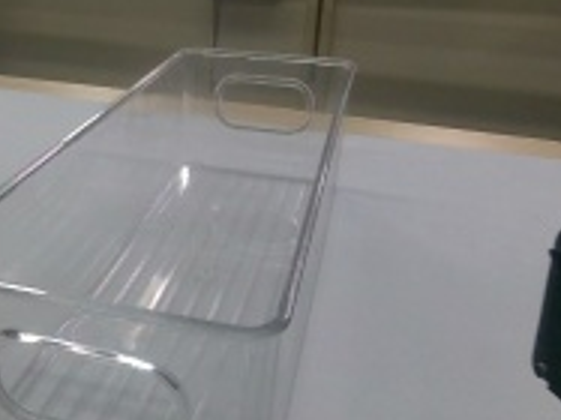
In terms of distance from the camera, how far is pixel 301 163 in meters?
0.40

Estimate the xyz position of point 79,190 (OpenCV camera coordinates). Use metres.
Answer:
(-0.080, -0.008, 0.251)

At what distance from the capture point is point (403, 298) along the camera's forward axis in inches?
11.76

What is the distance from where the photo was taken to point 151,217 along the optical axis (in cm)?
34.0

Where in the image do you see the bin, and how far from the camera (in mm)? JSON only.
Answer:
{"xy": [163, 256], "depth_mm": 308}

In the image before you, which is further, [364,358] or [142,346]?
[364,358]

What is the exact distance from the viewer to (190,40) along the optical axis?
157.4cm

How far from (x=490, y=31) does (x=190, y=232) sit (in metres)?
1.33

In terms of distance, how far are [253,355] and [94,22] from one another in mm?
1587

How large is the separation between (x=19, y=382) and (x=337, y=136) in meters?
0.15

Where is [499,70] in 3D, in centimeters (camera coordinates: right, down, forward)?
(47.2, -30.8, 153.9)

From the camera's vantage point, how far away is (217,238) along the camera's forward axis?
12.91 inches

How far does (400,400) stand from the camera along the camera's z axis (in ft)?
0.79

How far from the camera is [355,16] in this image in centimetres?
151.9

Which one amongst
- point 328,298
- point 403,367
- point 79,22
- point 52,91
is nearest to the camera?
point 403,367

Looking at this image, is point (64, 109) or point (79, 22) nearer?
point (64, 109)

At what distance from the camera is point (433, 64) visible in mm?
1549

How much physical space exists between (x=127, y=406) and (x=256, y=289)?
4.83 inches
